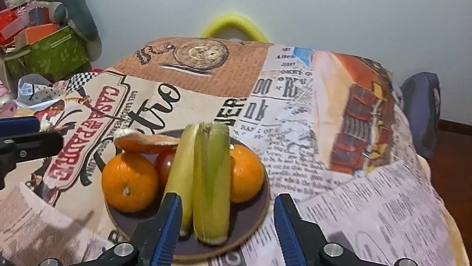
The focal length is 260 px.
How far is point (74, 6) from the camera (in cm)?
122.2
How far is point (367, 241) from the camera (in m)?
0.24
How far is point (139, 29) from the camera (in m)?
1.39
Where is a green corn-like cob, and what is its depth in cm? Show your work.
Position in the image: (211, 147)
Endpoints: (210, 244), (213, 123)
Apparent size = sqrt((213 - 210)**2 + (244 - 123)**2) = 121 px
True size ~ 11.3 cm
Distance = focal length * true size / apparent size = 260 * 11.3 / 121 = 24.3 cm
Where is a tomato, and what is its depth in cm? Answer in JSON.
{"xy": [165, 160], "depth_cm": 28.4}
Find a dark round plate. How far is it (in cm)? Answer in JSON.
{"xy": [248, 215], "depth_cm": 27.5}
